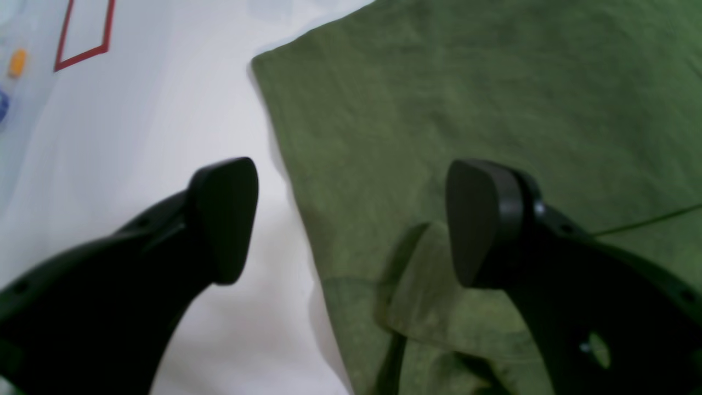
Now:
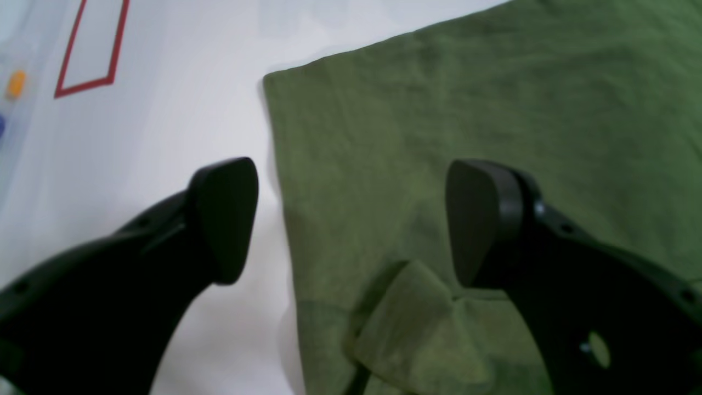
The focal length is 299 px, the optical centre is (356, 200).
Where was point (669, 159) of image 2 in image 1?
[677, 88]
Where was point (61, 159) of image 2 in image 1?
[64, 135]
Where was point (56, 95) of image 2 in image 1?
[55, 68]
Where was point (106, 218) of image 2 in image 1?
[111, 188]
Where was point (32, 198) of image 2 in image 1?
[39, 175]
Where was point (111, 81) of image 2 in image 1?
[106, 48]
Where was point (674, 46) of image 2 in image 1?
out of view
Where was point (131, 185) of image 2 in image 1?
[133, 154]
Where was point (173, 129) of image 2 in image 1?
[169, 96]
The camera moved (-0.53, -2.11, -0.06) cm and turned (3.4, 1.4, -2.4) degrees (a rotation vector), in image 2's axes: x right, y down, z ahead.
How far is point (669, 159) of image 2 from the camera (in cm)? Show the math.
In image 1: (677, 88)
Lens distortion: too large to triangulate
Estimated depth ≈ 17.2 cm
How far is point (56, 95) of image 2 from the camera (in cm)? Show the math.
In image 1: (55, 68)
Lens distortion: too large to triangulate
Estimated depth ≈ 34.9 cm
